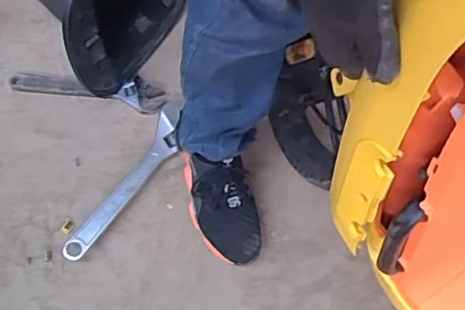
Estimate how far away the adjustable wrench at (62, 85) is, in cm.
95.5
